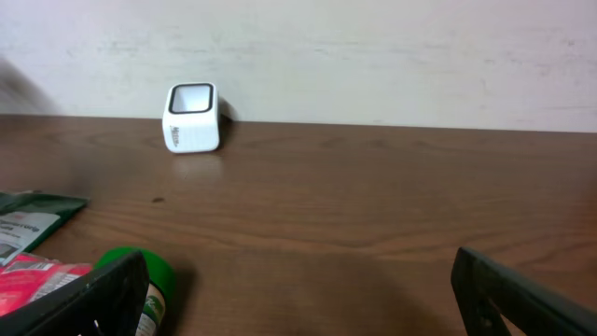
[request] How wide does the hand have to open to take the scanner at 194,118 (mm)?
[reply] A grasp on the scanner at 194,118 requires a jaw opening of about 88mm.
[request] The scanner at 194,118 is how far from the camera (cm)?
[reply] Looking through the camera, the scanner at 194,118 is about 48.4cm away.
